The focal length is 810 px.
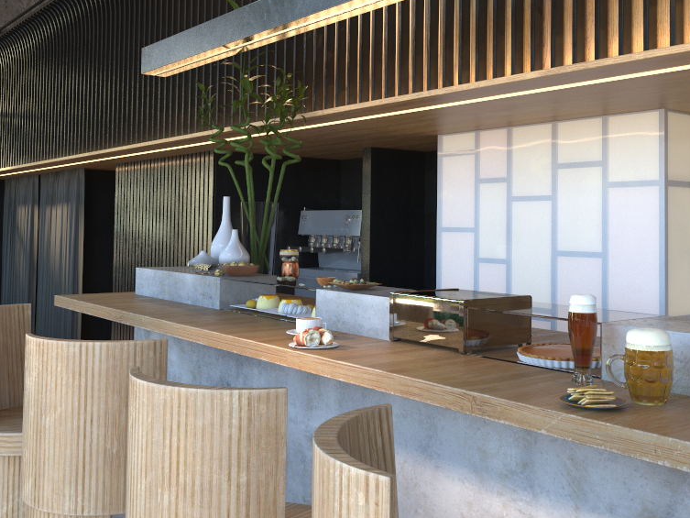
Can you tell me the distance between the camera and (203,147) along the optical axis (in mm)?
6087

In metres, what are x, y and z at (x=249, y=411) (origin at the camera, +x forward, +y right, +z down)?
(1.69, -0.19, 0.31)

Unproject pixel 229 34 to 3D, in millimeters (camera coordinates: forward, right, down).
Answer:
(3820, -550, -1066)

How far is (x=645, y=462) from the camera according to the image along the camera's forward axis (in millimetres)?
2070

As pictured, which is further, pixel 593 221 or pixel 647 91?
pixel 593 221

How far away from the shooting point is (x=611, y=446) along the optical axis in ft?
5.51

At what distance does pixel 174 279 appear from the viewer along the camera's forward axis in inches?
169

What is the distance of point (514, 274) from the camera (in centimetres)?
455

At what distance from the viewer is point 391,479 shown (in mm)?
1111

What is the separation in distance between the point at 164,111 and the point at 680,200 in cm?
361

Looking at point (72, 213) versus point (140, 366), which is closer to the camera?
point (140, 366)

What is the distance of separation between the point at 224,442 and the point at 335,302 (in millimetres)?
1482

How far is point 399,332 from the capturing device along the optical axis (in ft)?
9.25

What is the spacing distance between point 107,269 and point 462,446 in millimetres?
7073

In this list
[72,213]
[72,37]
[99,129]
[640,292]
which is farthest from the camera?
[72,213]

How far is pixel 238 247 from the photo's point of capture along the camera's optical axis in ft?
13.4

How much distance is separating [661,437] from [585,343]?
500 millimetres

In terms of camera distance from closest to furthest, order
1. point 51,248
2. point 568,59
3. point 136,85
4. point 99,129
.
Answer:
1. point 568,59
2. point 136,85
3. point 99,129
4. point 51,248

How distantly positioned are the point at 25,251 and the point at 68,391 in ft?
27.5

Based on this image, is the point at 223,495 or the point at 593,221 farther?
the point at 593,221

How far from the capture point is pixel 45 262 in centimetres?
960

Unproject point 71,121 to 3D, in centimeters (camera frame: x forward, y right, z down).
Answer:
(754, -252, -127)

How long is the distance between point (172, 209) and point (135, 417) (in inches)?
208
